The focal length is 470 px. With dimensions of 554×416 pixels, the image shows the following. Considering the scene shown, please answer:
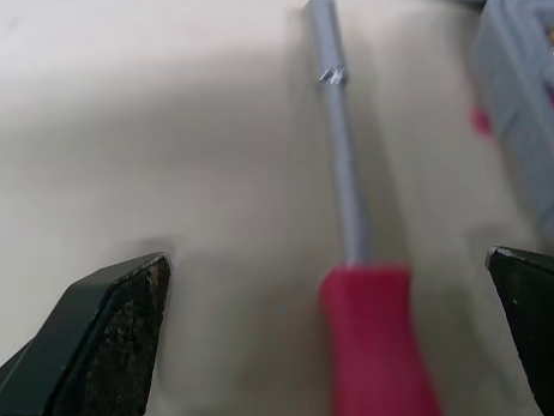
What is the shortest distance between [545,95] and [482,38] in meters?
0.03

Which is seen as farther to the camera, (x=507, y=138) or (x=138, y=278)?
(x=507, y=138)

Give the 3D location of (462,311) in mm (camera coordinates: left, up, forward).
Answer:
(-39, -22, 99)

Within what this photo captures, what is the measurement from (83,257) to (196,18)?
0.08 m

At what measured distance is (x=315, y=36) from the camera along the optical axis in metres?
0.13

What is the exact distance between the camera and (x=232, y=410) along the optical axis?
3.47 inches

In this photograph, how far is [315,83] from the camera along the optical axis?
12.6 centimetres

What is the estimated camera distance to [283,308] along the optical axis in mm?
98

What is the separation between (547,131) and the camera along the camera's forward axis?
0.335 ft

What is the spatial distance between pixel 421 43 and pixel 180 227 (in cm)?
8.7

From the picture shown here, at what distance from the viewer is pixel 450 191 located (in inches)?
4.46

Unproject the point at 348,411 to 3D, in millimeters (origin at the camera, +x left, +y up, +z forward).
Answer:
(-12, -35, 79)

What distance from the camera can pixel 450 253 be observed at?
0.10 metres

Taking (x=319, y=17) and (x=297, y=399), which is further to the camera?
(x=319, y=17)

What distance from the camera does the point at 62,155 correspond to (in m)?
0.11

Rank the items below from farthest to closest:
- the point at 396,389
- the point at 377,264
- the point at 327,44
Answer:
1. the point at 327,44
2. the point at 377,264
3. the point at 396,389

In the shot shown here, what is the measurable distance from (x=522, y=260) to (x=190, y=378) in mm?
68

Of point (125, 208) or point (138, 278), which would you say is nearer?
point (138, 278)

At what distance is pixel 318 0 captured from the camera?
0.14 m

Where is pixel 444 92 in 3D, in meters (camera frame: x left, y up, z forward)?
(-0.046, 0.031, 0.128)

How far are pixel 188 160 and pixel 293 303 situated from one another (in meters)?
0.04

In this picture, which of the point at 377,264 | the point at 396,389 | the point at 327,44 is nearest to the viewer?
the point at 396,389

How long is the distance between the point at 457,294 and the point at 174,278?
61 mm
